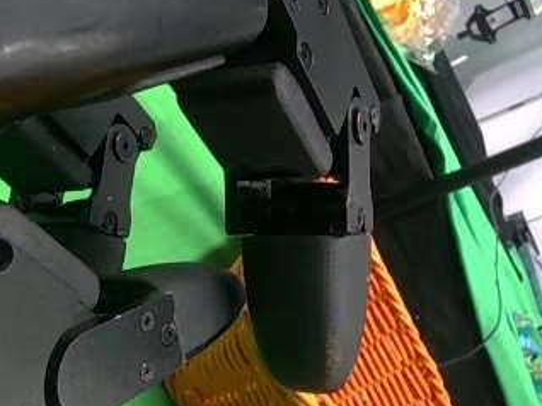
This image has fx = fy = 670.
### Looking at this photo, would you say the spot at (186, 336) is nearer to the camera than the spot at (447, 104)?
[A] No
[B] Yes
B

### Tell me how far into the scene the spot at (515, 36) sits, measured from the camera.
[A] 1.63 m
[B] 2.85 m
A

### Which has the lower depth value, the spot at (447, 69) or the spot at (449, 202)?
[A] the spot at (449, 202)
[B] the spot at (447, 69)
A

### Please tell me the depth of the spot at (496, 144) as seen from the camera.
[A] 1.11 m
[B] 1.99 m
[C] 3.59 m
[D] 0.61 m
B

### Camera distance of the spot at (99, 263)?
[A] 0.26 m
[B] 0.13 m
B

